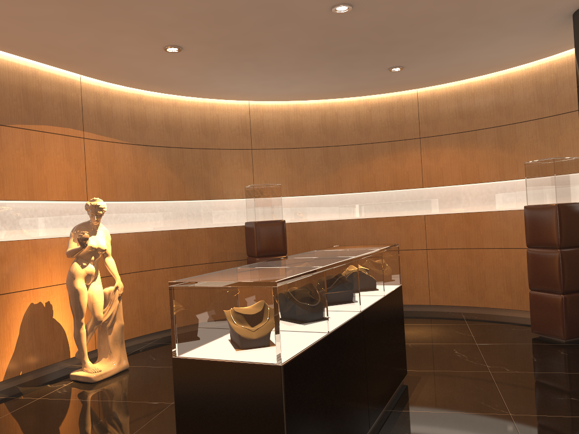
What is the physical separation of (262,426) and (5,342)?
12.2 ft

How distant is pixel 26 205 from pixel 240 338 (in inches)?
152

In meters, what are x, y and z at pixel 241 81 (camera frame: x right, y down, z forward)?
(-0.62, -1.75, 6.44)

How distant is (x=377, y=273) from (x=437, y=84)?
4363mm

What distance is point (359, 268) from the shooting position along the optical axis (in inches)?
133

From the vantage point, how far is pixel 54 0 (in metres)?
3.91

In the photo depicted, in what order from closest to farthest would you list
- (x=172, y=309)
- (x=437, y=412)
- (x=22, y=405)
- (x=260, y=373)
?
(x=260, y=373) < (x=172, y=309) < (x=437, y=412) < (x=22, y=405)

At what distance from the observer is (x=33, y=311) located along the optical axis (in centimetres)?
518

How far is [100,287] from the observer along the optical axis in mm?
5208

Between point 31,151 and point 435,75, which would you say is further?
point 435,75

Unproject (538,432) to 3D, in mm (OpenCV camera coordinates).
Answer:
(1640, 1420, 3309)

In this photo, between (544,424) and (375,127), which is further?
(375,127)

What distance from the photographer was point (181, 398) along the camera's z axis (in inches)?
96.7

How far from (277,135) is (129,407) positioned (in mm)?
4674

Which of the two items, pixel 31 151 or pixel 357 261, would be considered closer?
pixel 357 261

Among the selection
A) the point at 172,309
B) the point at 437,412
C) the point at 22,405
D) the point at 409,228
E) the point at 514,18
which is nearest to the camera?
the point at 172,309

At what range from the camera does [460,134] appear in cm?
718

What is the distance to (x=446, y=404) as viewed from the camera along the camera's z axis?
3.87 meters

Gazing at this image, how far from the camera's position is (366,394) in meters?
3.33

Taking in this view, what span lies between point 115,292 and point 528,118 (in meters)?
5.50

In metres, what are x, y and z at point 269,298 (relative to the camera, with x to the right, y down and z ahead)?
(-0.09, 0.37, 2.25)

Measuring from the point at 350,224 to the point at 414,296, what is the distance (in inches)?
57.2

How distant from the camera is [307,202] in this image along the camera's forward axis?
7.80 metres
